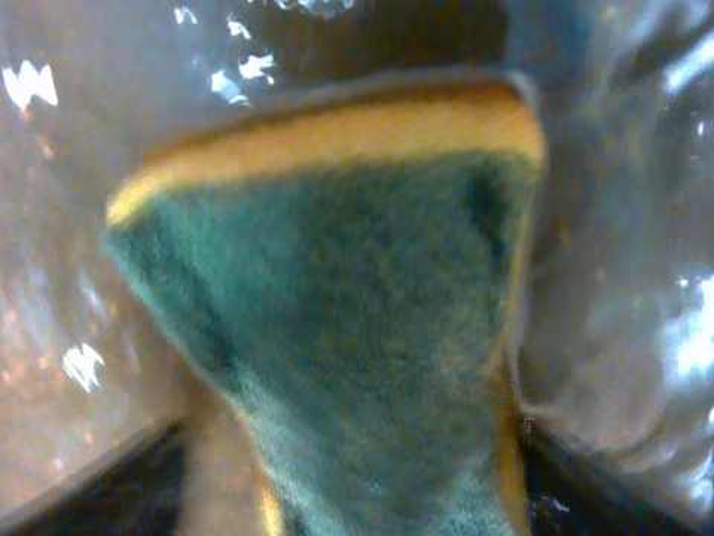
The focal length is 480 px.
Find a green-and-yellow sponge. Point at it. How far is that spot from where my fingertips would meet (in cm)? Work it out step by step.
Where the fingertips would meet: at (351, 443), depth: about 9.5 cm
Green-and-yellow sponge: at (326, 298), depth: about 8.2 cm
Ahead = object depth - fingertip depth = 8.2 - 9.5 = -1.3 cm
Right of the fingertips: about -0.4 cm
Down from the fingertips: about -2.9 cm
Straight-line distance = sqrt(ahead^2 + right^2 + down^2) = sqrt((-1.3)^2 + (-0.4)^2 + (-2.9)^2) = 3.2 cm
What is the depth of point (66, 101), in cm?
7.3
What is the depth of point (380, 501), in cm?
9.8
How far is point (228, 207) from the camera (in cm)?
7.8
